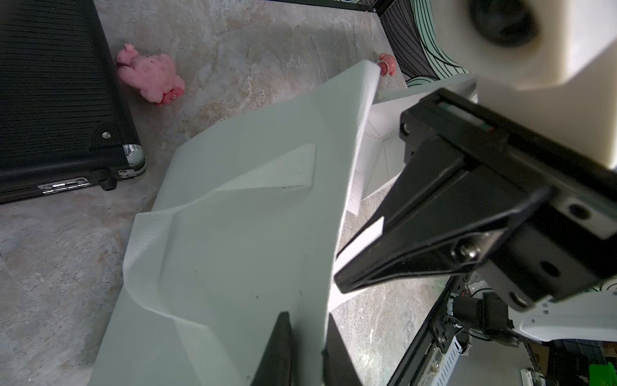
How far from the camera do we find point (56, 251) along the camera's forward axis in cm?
21.1

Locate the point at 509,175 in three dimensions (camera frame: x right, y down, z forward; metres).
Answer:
(0.085, -0.008, 0.090)

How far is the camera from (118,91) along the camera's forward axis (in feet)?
0.715

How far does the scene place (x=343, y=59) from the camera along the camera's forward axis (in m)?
0.503

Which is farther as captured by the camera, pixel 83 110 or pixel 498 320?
pixel 498 320

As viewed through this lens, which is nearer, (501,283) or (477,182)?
(477,182)

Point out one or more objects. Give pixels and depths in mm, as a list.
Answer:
- pink soft toy [150,74]: 254 mm
- black hard case [60,100]: 193 mm

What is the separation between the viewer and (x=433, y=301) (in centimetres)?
49.5

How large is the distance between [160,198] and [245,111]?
0.573 feet

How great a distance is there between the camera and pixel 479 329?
459 mm

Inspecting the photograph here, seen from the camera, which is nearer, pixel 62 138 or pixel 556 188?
pixel 556 188

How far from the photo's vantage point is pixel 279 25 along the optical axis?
1.370ft

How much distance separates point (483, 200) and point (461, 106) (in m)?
0.056

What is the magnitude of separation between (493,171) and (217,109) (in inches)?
12.98

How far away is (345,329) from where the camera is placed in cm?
36.4

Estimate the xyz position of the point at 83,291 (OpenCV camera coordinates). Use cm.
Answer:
(-22.1, 8.9, 21.5)

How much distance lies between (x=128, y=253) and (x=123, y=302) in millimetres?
45

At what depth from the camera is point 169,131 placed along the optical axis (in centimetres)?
28.1
